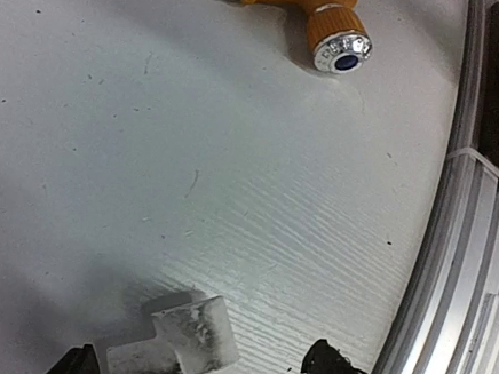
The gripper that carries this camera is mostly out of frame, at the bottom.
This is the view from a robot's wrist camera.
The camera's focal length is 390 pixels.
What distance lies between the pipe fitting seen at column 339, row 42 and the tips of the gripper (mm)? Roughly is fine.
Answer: 189 mm
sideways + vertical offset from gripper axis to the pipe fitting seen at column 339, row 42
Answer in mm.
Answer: right by 77 mm, up by 62 mm
